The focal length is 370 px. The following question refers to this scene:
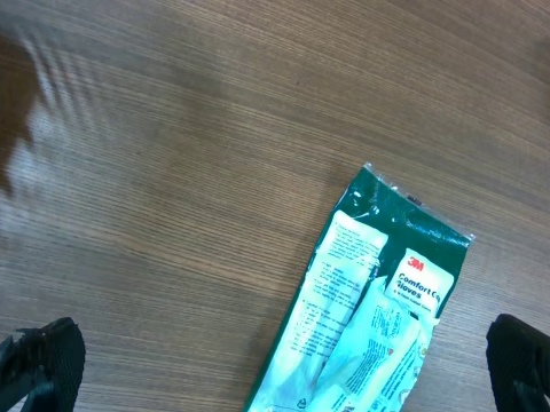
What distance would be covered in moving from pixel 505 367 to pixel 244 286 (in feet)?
0.747

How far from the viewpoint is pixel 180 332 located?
0.281 meters

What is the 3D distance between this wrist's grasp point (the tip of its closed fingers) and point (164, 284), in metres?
0.206

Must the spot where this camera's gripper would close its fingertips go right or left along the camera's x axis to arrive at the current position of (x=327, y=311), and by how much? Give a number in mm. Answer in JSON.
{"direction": "right", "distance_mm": 38}

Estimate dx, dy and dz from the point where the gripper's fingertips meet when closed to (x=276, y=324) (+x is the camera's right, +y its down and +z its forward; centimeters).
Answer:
(-0.2, 6.1, 20.2)

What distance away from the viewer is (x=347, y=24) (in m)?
0.329

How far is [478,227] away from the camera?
13.67 inches

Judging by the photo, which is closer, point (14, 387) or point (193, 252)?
point (14, 387)

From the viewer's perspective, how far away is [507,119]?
1.192 ft

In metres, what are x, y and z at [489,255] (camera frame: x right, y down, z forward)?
(0.209, 0.048, 0.348)

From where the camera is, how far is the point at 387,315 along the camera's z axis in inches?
10.78

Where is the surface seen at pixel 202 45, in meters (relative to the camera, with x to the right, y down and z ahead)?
(-0.057, -0.128, 0.298)

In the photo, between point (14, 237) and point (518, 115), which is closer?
point (14, 237)

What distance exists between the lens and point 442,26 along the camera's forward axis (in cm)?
35.2

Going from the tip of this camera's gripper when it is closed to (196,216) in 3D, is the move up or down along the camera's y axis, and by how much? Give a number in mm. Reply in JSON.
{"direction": "up", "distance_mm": 26}

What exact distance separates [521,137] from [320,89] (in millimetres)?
222

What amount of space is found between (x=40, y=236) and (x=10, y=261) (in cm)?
2.4

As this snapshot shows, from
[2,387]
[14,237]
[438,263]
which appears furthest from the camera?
[438,263]

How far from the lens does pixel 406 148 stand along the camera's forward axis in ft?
1.097

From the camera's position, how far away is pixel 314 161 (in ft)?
1.028

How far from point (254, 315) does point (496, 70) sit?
336 millimetres

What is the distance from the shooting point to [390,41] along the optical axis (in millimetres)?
338

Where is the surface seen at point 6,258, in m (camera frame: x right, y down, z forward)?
(-0.181, 0.035, 0.258)

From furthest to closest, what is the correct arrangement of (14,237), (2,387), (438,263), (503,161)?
(503,161) > (438,263) > (14,237) > (2,387)

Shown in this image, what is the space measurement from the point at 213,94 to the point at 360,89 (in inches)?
5.06

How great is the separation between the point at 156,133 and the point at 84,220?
0.267 feet

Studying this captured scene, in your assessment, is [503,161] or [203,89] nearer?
[203,89]
